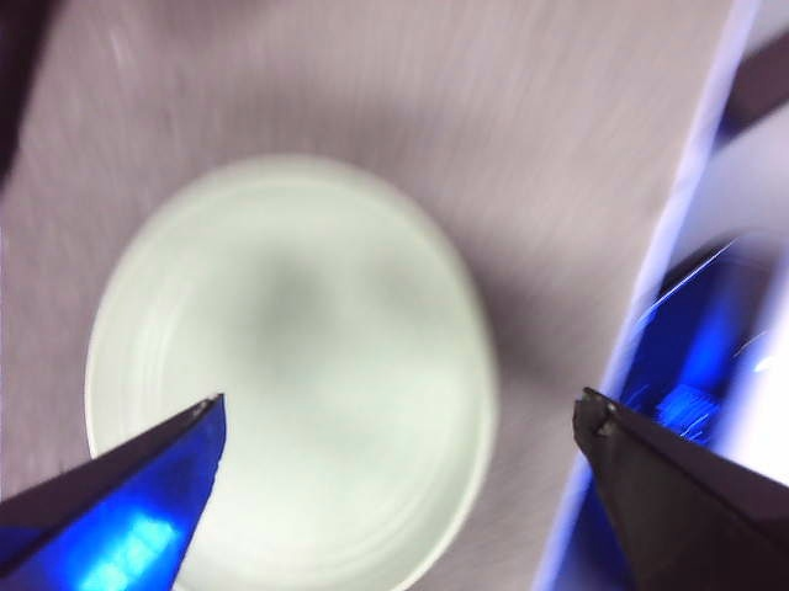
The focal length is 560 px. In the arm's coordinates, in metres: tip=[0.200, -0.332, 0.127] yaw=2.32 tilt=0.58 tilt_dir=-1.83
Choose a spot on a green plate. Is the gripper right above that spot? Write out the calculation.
Green plate: pixel (295, 371)
Spot straight below the gripper: (489, 390)
Offset right in the image ≈ -0.096 m
Offset up in the image ≈ 0.009 m
Image right, in the arm's axes = (cos(yaw), sin(yaw)) = (cos(2.32), sin(2.32)) = (-0.681, 0.732)
Image up, in the arm's axes = (-sin(yaw), cos(yaw)) = (-0.732, -0.681)
Move = offset right · image right + offset up · image up = -0.096 · (-0.681, 0.732) + 0.009 · (-0.732, -0.681) = (0.059, -0.076) m
New position = tip + move = (0.200, -0.332) + (0.059, -0.076) = (0.259, -0.408) m
Length of the move = √(0.059² + (-0.076)²) = 0.096 m
Lined up (within 0.02 m)? 0.096 ≥ 0.02, so no
